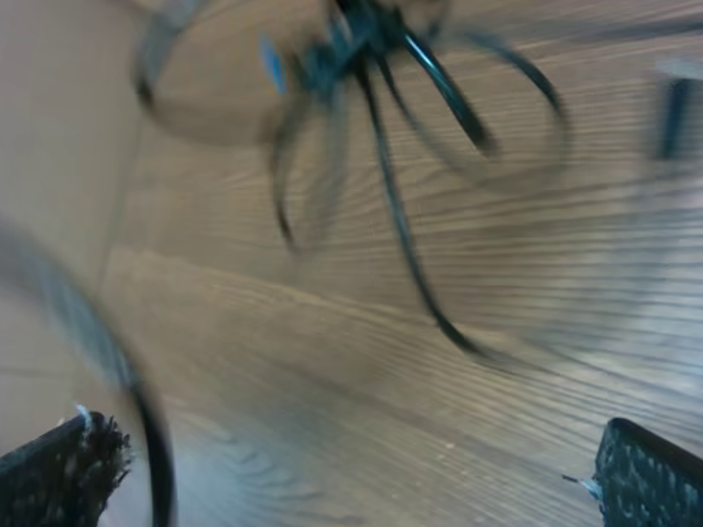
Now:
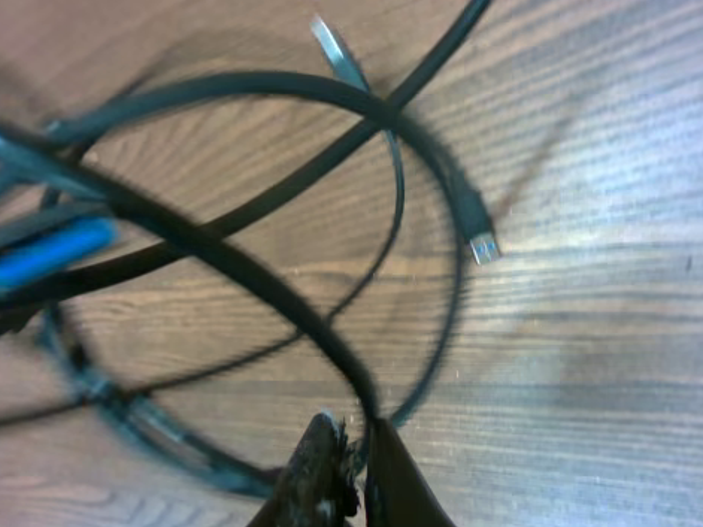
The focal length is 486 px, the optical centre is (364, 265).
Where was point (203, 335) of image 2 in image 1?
[343, 344]
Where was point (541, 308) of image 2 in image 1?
hidden
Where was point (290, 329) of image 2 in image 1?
[413, 366]
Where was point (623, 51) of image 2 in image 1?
out of view
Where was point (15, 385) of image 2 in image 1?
[188, 326]
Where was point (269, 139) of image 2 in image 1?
[443, 208]
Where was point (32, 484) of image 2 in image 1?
[178, 404]
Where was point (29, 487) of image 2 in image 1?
[175, 406]
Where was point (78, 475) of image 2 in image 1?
[213, 412]
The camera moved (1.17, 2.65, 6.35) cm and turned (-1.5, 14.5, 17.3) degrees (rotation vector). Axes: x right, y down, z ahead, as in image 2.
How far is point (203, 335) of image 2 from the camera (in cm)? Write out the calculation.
Same point in image 1: (343, 344)
Lens distortion: small
Corrected for the turn = (343, 344) rotated by (1.5, -14.5, -17.3) degrees = (242, 356)
Disparity in x = 242 - 203 = 39 px
Pixels from centre = 242 - 364 = -122 px
Depth = (focal length × move right - pixels from centre × move ahead) / disparity = (486 × 1.17 - (-122) × 6.35) / 39 = (568.62 - (-774.7)) / 39 = 1343.32 / 39 = 34.4 cm
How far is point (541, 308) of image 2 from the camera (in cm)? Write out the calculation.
Same point in image 1: hidden, so can't triangulate
Depth ≈ 23.6 cm
